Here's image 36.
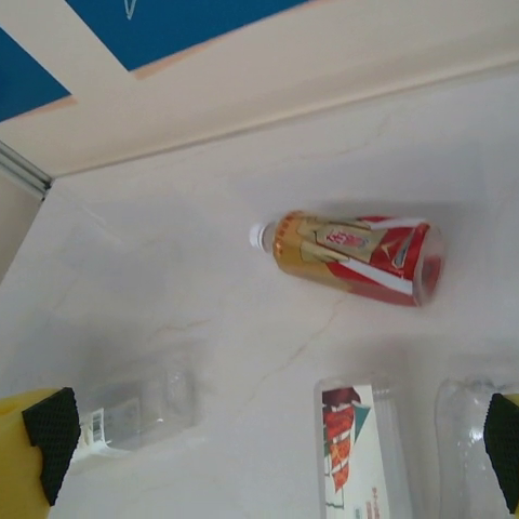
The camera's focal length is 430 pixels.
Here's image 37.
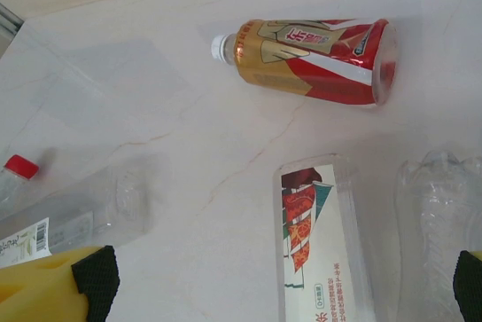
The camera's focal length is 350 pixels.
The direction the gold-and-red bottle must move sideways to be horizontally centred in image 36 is left.
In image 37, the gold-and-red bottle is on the right.
